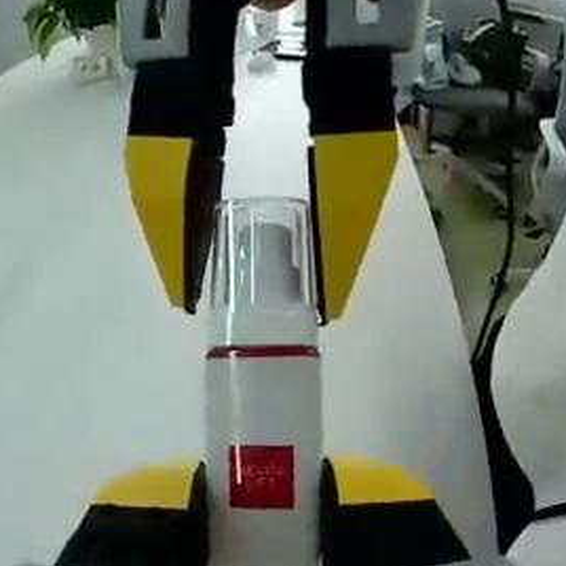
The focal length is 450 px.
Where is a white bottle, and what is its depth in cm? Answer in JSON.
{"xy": [260, 493], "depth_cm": 9.0}
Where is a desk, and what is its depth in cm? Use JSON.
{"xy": [64, 334], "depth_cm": 35.0}
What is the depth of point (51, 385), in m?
0.310
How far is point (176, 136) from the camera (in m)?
0.112
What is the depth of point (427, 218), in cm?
43.4
